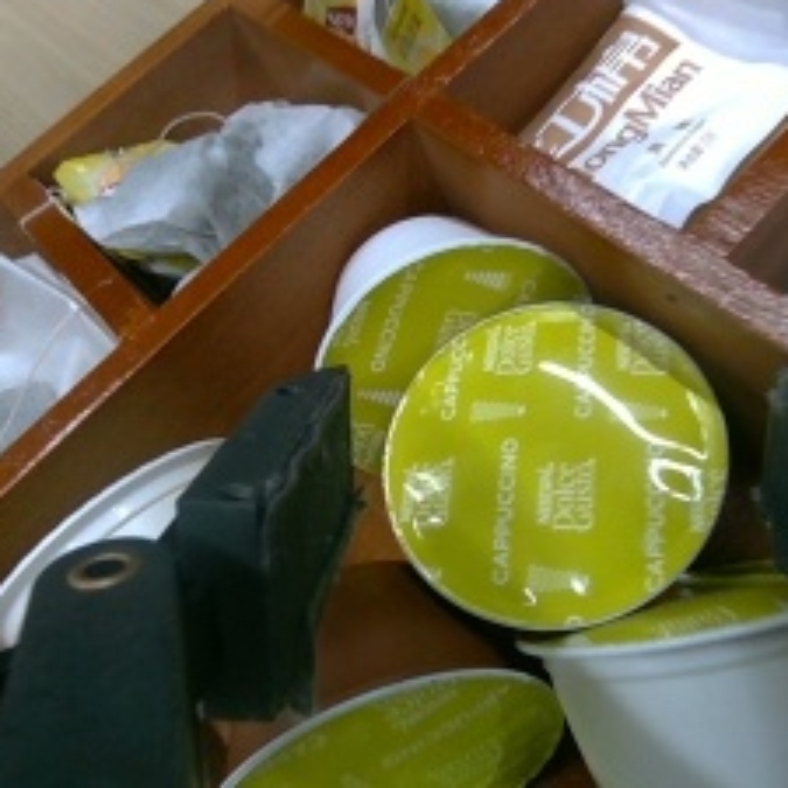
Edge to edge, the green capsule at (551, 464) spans 5 centimeters.
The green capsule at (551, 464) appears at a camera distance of 11 centimeters.
